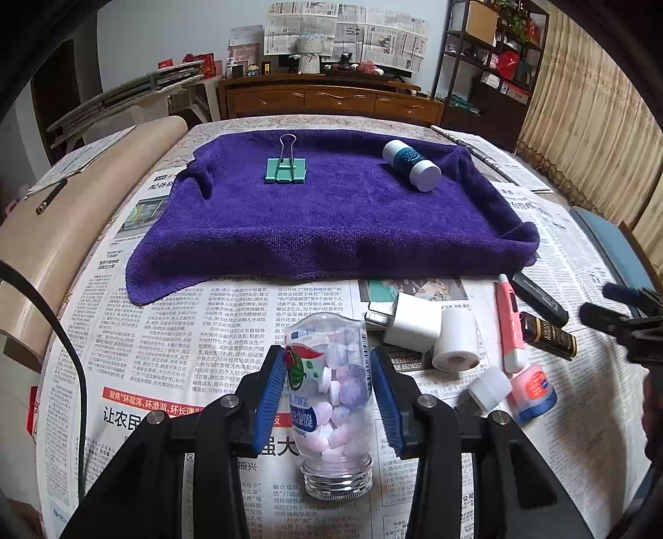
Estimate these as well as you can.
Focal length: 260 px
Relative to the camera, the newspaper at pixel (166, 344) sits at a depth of 0.142 m.
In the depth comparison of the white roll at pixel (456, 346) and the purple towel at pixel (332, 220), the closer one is the white roll.
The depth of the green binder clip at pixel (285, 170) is 0.246 m.
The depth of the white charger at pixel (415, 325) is 0.133 m.
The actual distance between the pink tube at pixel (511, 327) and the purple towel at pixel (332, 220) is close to 0.170 m.
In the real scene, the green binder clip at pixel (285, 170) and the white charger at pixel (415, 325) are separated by 0.205 m, point to point.
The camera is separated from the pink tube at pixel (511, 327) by 0.149 m.
